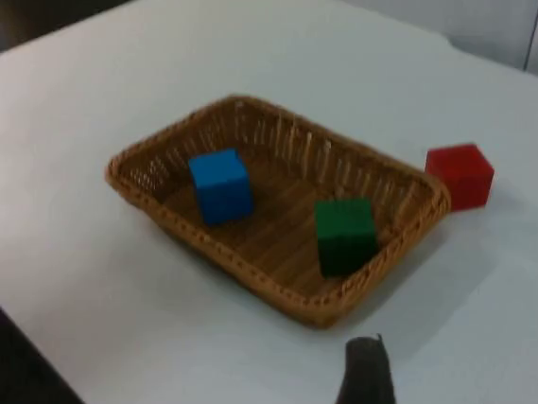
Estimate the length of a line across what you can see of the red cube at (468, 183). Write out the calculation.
Actual size ≈ 6.8 cm
Opposite edges: (445, 148), (483, 205)
Size in the image = sqrt((483 - 445)^2 + (205 - 148)^2) = 69 px
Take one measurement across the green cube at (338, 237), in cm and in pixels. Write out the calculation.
Actual size ≈ 4.7 cm
Opposite edges: (318, 239), (375, 234)
Size in the image = sqrt((375 - 318)^2 + (239 - 234)^2) = 57 px
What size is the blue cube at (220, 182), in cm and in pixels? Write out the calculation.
Actual size ≈ 6.7 cm
Opposite edges: (214, 152), (229, 220)
Size in the image = sqrt((229 - 214)^2 + (220 - 152)^2) = 70 px
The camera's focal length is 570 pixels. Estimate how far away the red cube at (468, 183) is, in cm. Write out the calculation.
Distance from the camera = focal length * actual size / size in the image = 570 * 6.8 / 69 = 56.2 cm
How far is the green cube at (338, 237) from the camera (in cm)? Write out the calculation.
Distance from the camera = focal length * actual size / size in the image = 570 * 4.7 / 57 = 47.0 cm
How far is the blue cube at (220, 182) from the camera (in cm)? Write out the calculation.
Distance from the camera = focal length * actual size / size in the image = 570 * 6.7 / 70 = 54.6 cm
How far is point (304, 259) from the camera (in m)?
0.528
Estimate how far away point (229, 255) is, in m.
0.467
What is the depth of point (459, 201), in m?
0.566
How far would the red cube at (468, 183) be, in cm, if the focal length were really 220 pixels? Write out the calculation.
Distance from the camera = focal length * actual size / size in the image = 220 * 6.8 / 69 = 21.7 cm
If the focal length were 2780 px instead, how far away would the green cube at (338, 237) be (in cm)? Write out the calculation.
Distance from the camera = focal length * actual size / size in the image = 2780 * 4.7 / 57 = 229.2 cm
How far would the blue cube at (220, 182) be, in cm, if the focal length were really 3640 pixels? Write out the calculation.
Distance from the camera = focal length * actual size / size in the image = 3640 * 6.7 / 70 = 348.4 cm
